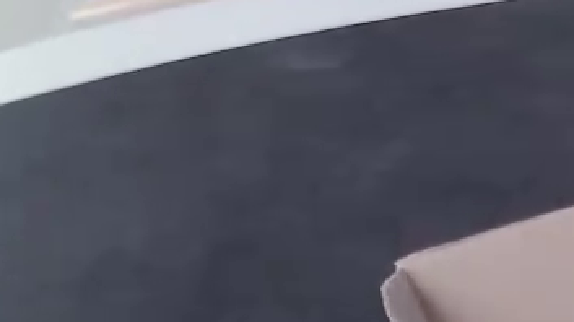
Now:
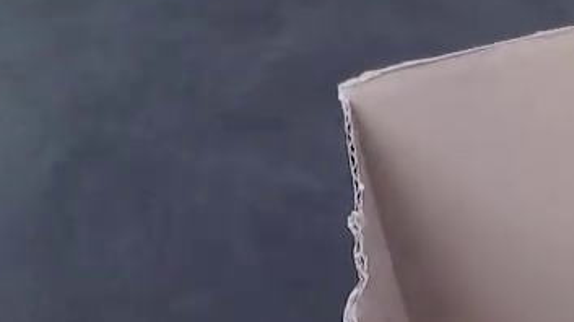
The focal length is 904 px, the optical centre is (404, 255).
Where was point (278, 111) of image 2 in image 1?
[393, 215]
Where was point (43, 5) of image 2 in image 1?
[172, 110]
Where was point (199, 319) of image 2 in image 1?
out of view
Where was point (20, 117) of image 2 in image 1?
[164, 211]
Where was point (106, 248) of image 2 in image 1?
out of view
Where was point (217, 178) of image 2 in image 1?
[344, 270]
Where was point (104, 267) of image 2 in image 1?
out of view
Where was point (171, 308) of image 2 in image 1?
out of view
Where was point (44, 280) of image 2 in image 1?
out of view
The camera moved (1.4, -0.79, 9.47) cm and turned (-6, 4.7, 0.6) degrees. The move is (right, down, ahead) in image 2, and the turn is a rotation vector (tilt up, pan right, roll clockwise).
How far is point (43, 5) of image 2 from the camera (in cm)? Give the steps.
Same point in image 1: (172, 110)
Lens distortion: too large to triangulate
Depth ≈ 58.6 cm
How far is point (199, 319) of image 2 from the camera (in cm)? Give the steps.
Same point in image 1: out of view, so can't triangulate
Depth ≈ 38.5 cm
